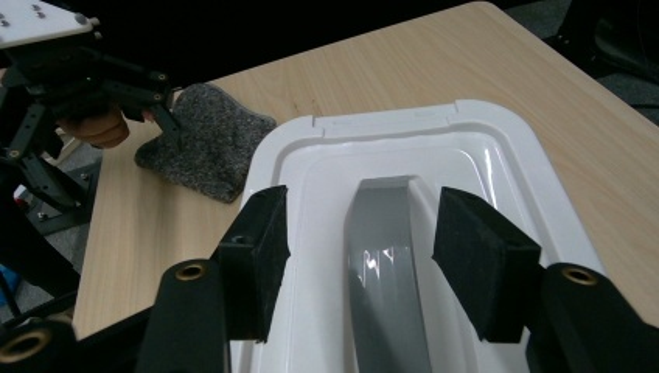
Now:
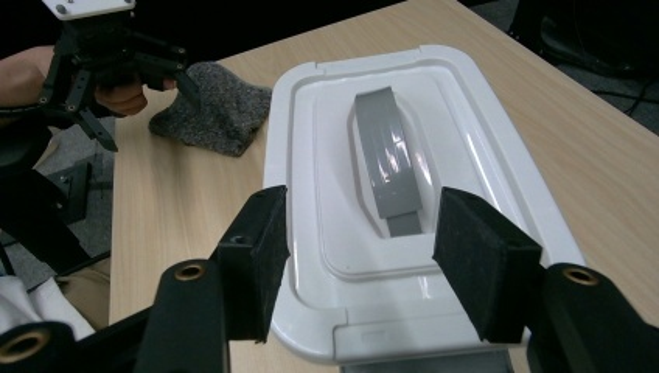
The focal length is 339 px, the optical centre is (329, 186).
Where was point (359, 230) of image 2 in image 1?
out of view
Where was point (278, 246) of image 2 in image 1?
on the gripper
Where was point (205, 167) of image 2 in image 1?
[193, 212]
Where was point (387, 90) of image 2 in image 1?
[403, 188]
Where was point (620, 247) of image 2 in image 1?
out of view
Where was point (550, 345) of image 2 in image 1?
on the gripper
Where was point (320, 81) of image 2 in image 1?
[318, 144]
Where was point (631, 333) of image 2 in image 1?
on the gripper
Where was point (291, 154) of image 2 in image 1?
hidden
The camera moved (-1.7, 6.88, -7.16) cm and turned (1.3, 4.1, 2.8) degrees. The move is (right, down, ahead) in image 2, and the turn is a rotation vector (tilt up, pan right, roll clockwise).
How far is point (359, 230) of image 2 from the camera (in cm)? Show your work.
Same point in image 1: out of view, so can't triangulate
Depth by eye ≈ 19.3 cm
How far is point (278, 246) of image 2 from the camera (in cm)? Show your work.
Same point in image 1: it moves with the camera, so can't triangulate
Depth by eye ≈ 8.9 cm
